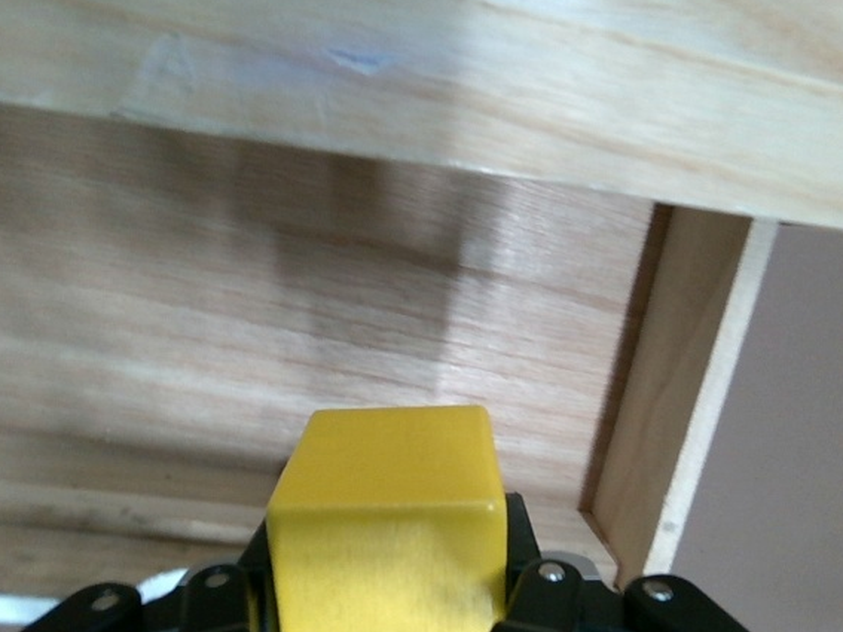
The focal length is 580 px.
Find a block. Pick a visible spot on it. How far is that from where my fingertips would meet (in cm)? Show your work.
Where the fingertips would meet: pixel (399, 524), depth ≈ 16.4 cm
Block: pixel (385, 521), depth ≈ 12.0 cm
Forward = object depth − fingertip depth = 12.0 − 16.4 = -4.4 cm
Right of the fingertips ≈ 0.0 cm
Down from the fingertips ≈ -1.7 cm
Straight-line distance = √(forward² + right² + down²) = √((-4.4)² + 0.0² + (-1.7)²) = 4.7 cm
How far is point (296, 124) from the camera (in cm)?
12.1
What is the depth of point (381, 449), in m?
0.145
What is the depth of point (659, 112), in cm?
12.9
